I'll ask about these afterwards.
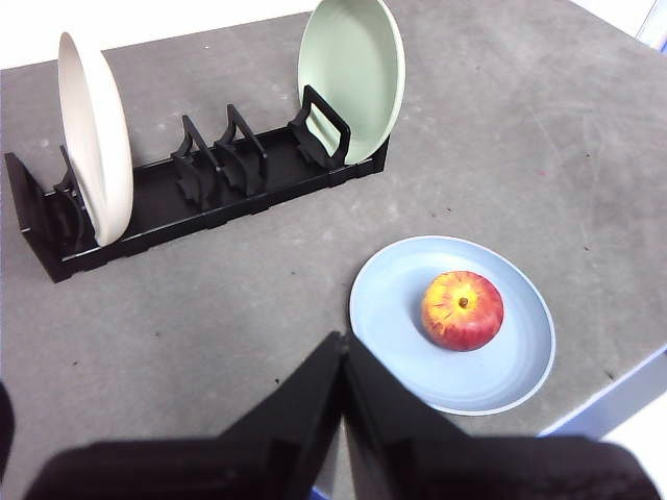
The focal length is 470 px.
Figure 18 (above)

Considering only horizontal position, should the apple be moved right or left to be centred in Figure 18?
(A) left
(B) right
A

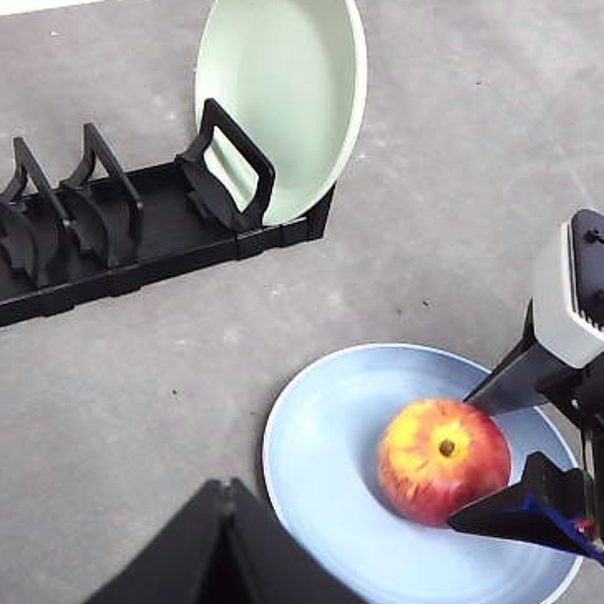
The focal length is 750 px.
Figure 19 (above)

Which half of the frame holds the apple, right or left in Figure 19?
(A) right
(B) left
A

